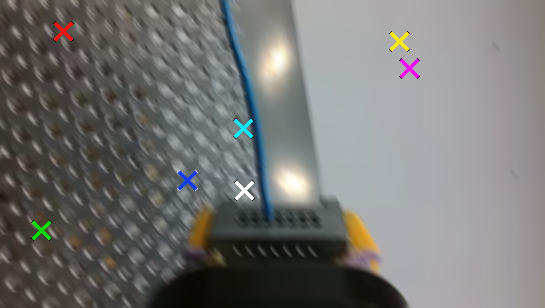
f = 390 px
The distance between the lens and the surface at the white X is 0.306 metres.
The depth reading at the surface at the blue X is 0.295 metres.
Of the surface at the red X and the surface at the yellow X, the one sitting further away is the surface at the yellow X.
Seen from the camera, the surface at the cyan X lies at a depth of 0.307 metres.
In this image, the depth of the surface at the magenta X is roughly 0.358 metres.
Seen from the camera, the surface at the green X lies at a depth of 0.269 metres.
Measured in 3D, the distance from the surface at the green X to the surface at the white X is 0.145 metres.
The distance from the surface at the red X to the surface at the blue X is 0.137 metres.
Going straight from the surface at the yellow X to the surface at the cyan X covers 0.169 metres.
